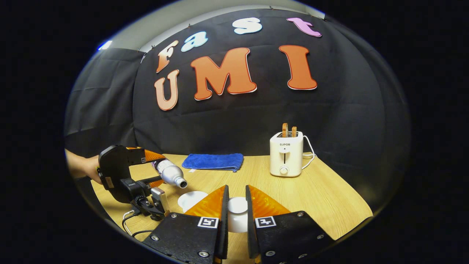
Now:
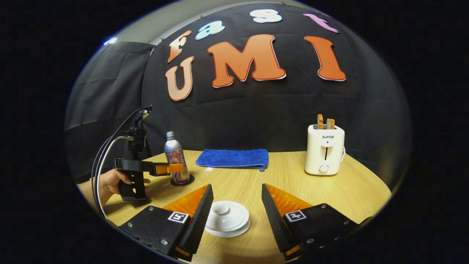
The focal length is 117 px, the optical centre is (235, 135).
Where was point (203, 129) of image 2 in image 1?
[188, 136]
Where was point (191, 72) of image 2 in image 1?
[177, 84]
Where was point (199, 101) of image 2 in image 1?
[184, 111]
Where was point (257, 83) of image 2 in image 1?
[232, 96]
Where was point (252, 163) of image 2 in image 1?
[227, 165]
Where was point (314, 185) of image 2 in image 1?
[274, 185]
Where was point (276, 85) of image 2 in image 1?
[249, 97]
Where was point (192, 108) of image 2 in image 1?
[178, 117]
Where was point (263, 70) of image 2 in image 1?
[237, 85]
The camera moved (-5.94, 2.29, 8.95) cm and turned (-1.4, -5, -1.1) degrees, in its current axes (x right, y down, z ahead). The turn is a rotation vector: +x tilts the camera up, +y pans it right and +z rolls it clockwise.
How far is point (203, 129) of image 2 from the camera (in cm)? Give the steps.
Same point in image 1: (188, 136)
Lens distortion: small
With the camera's turn undone = (188, 136) rotated by (1.4, 5, 1.1) degrees = (199, 132)
Disparity in x = 199 − 203 = -4 px, too small to triangulate
Depth ≈ 62.9 cm
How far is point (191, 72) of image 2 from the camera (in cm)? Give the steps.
Same point in image 1: (177, 84)
Lens distortion: too large to triangulate
Depth ≈ 54.7 cm
